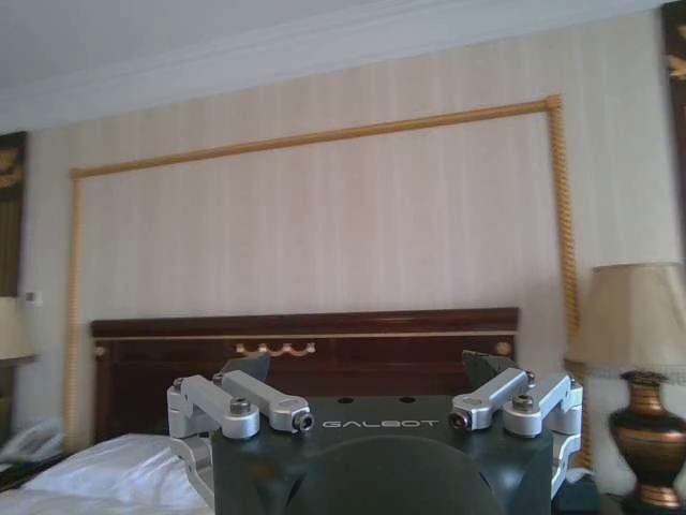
the spot at pixel x=584, y=288 camera range (metres): 1.53
camera-to-spot at pixel x=139, y=173 distance (metres): 2.15
depth to the spot at pixel x=57, y=308 (metres): 2.22
closest to lens, the spot at pixel x=112, y=191 or the spot at pixel x=539, y=261: spot at pixel x=539, y=261
